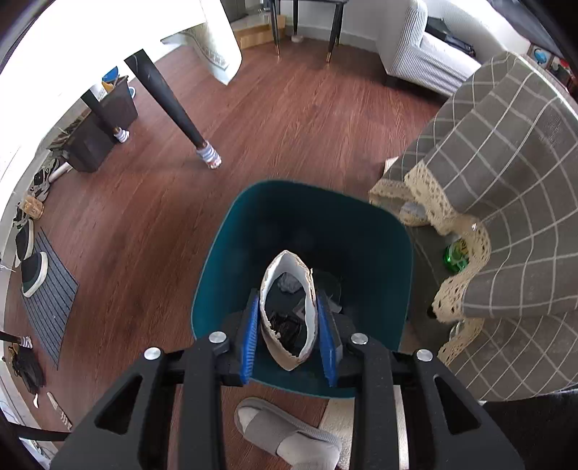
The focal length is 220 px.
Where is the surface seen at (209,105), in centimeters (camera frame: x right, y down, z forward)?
(-31.9, -55.1, 74.9)

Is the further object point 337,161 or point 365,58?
point 365,58

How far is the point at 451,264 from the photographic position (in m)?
0.360

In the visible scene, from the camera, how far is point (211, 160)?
591 mm

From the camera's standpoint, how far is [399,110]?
2.480 ft

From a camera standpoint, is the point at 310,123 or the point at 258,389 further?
the point at 310,123

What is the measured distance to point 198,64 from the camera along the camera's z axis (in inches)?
37.07

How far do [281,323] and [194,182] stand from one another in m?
0.460

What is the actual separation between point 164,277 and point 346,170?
58.4cm

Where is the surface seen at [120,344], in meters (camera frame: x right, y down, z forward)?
(-0.455, 0.286, 0.426)

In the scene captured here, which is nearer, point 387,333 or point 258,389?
point 387,333

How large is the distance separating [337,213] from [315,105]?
2.161 feet

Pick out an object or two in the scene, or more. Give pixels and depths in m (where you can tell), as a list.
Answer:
- squashed cardboard tube [287, 310]: 0.468 m
- grey checked cloth [512, 180]
- open teal trash bin [231, 253]: 0.281 m
- grey slipper [285, 434]

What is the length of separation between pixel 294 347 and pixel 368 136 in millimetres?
691

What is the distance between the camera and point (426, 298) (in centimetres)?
37.1

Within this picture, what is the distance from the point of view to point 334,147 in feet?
2.138

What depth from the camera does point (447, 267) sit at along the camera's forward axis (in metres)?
0.373

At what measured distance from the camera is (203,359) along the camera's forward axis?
6.2cm
